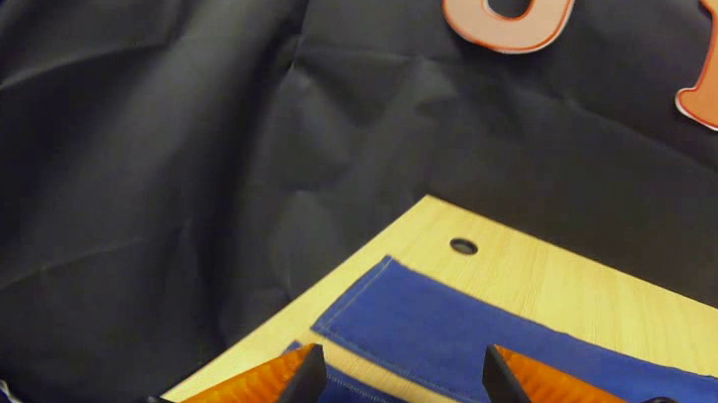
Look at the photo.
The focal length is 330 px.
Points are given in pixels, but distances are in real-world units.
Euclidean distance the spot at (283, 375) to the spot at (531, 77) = 24.8 inches.
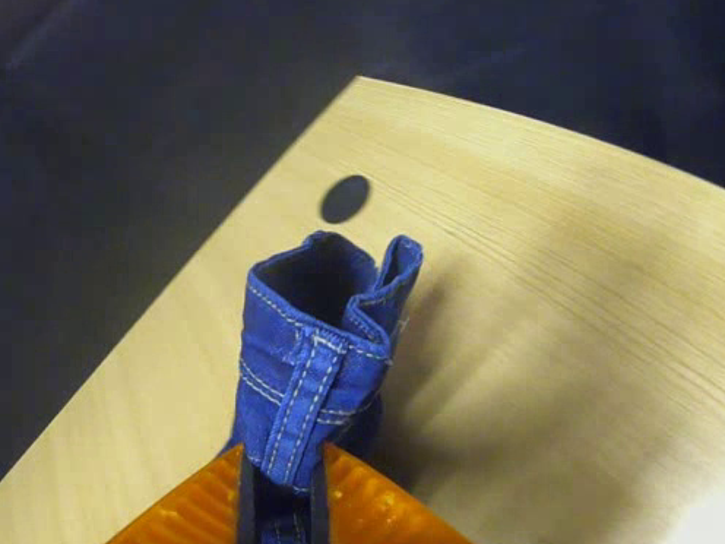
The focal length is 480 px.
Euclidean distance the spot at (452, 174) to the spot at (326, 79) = 9.4 inches.
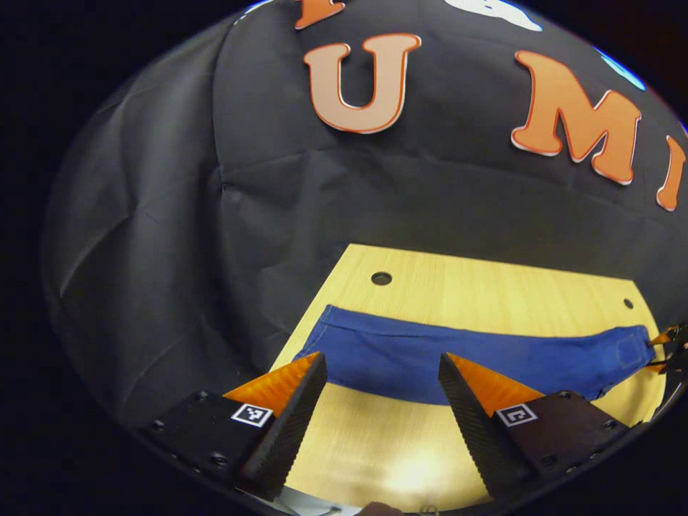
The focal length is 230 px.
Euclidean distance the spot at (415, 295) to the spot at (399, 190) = 10.6 inches.
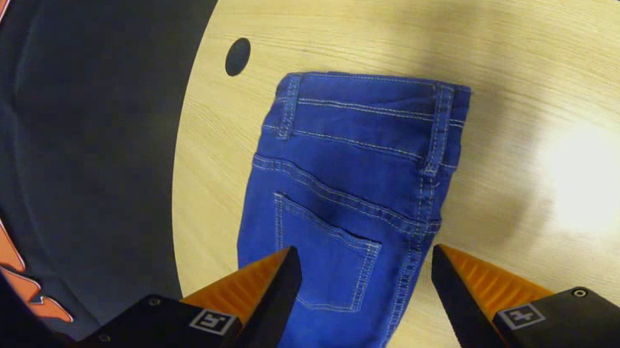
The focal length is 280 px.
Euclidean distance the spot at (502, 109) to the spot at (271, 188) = 8.1 inches.
